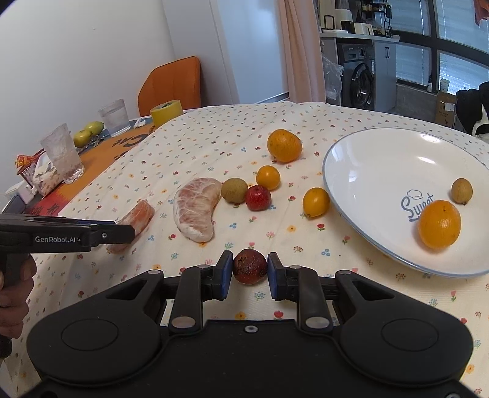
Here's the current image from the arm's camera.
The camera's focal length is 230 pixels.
### If the camera were focused on the reddish fruit at (x=259, y=198), would switching to the yellow tape roll mean focusing nearer?
No

### Comparing closeness to the camera, which of these claims is a mistake: the yellow tape roll is nearer or the reddish fruit at (x=259, y=198) is nearer?
The yellow tape roll is nearer

### With the camera held level facing north, which way from centre lies the yellow tape roll, west or east?
West

### Would it be false to say the yellow tape roll is to the right of the reddish fruit at (x=259, y=198) from the camera's view?
Yes

### If you slide a sheet of paper up over the printed photo from its bottom edge, which of the reddish fruit at (x=259, y=198) or the yellow tape roll gets hidden first?
The reddish fruit

